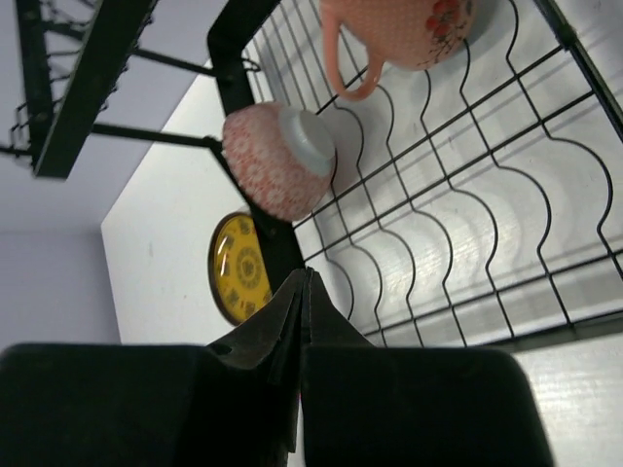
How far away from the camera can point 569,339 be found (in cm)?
25.2

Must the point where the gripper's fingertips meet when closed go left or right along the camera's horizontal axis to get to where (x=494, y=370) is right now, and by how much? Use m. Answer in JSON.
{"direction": "right", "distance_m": 0.020}

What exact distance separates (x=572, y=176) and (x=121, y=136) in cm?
32.9

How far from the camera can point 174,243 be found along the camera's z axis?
2.137 feet

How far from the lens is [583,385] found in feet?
0.817

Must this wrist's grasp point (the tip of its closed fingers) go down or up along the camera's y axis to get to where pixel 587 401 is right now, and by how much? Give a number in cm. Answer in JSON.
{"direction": "down", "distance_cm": 9.3}

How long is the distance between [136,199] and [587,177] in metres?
0.753

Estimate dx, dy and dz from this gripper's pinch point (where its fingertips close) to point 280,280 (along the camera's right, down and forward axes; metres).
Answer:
(-0.032, 0.029, 0.221)

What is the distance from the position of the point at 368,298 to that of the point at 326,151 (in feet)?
0.458

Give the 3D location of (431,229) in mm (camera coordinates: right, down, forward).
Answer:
(92, -2, 314)

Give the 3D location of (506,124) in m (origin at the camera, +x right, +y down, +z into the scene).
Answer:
(0.135, -0.077, 0.273)

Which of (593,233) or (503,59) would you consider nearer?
(593,233)

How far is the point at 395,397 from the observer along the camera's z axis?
0.103 feet

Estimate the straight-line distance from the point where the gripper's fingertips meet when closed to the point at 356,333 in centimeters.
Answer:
6.4

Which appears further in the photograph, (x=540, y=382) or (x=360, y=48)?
(x=360, y=48)

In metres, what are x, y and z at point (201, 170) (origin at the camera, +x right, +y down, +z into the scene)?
(-0.181, -0.093, 0.584)

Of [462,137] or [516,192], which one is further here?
[462,137]

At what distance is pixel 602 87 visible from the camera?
0.751 ft

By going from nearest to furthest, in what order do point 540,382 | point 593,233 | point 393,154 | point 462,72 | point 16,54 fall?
point 593,233
point 540,382
point 462,72
point 393,154
point 16,54

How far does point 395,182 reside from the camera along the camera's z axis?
0.336 metres

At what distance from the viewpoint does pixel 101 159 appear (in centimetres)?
69.9

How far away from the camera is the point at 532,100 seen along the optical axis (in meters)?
0.260

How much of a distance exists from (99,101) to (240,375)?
0.721 feet

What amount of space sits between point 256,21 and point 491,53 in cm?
27.2

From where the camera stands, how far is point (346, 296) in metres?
0.374

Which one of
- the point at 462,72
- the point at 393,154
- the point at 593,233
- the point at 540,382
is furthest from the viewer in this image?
the point at 393,154

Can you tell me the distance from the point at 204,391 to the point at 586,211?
0.270 m
